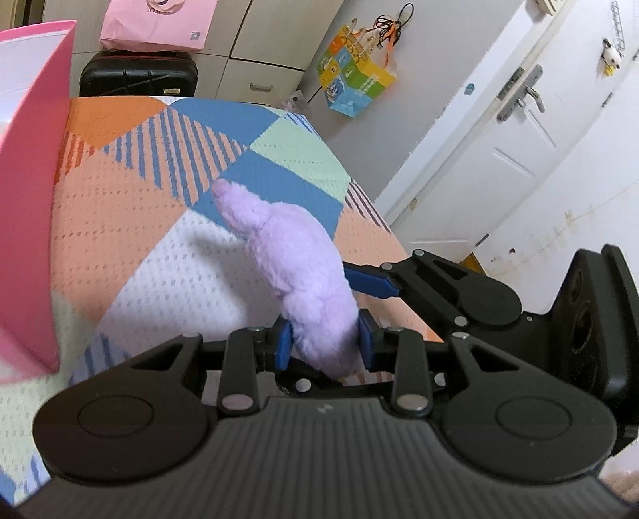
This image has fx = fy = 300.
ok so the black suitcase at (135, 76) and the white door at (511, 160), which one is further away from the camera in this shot white door
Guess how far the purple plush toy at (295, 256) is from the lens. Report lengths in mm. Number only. 134
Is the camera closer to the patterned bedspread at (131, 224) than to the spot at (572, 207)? yes
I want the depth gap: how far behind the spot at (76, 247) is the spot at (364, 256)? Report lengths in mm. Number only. 132
